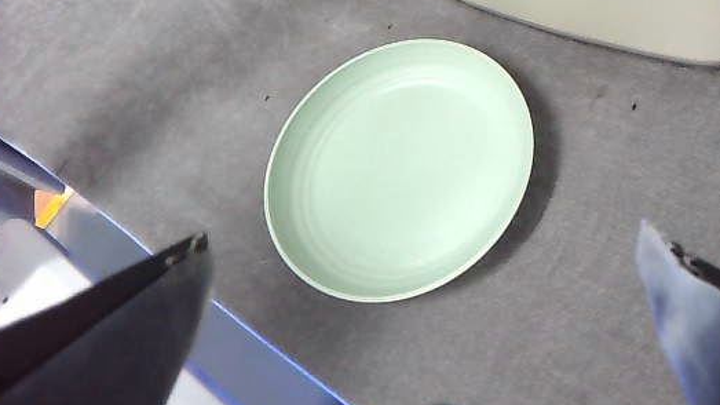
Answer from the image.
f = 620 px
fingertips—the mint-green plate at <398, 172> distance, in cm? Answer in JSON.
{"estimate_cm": 31.1}
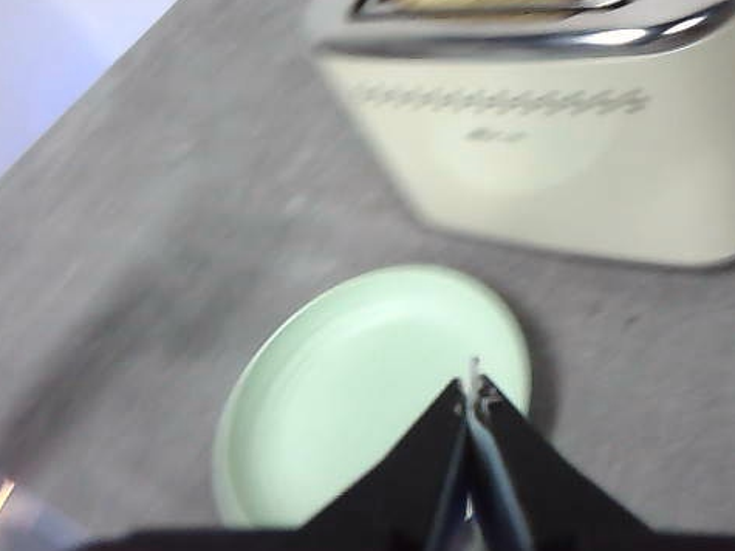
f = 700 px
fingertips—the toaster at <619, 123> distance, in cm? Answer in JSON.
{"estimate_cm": 22.8}
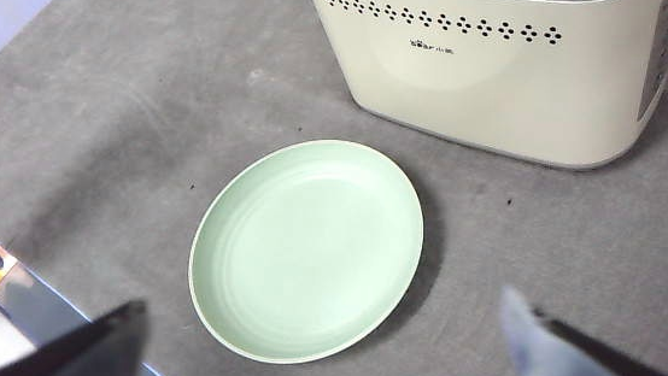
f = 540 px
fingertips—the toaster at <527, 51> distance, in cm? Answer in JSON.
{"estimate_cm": 25.6}
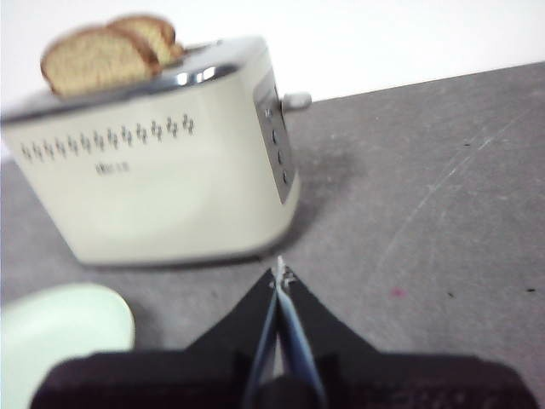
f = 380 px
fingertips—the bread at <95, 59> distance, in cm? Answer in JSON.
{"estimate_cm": 27.6}
